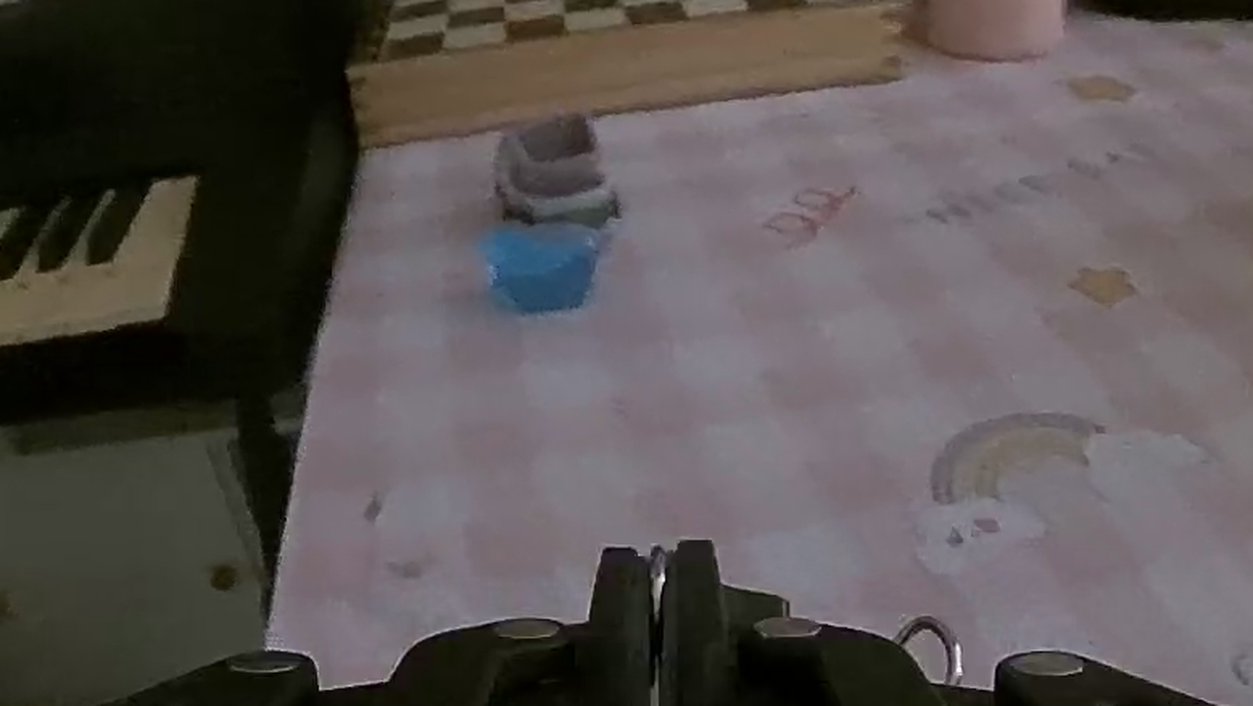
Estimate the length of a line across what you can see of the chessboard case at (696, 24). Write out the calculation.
Real span: about 27.3 cm
Edges: (353, 69), (883, 1)
Span in pixels = sqrt((883 - 353)^2 + (69 - 1)^2) = 534 px
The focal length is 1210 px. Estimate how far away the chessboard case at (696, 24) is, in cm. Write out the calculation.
Depth = focal length * real span / span in pixels = 1210 * 27.3 / 534 = 61.9 cm
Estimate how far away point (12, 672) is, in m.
1.015
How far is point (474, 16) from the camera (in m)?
0.630
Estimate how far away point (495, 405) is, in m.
0.406
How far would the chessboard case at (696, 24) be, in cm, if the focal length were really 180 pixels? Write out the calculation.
Depth = focal length * real span / span in pixels = 180 * 27.3 / 534 = 9.2 cm
